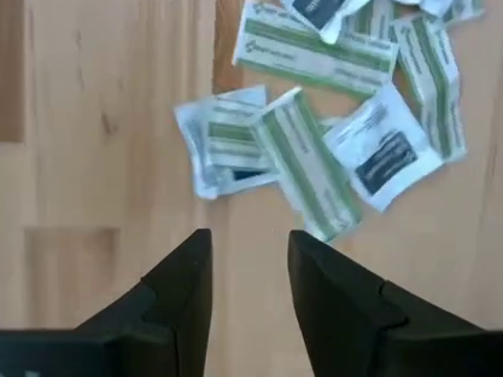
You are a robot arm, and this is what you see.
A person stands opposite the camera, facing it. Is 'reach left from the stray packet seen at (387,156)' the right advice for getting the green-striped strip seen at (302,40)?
no
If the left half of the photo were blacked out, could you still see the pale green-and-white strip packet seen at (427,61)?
yes
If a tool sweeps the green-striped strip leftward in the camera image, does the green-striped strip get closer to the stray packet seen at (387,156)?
no
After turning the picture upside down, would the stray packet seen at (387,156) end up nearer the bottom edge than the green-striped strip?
no
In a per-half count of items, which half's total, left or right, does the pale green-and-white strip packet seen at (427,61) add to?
right
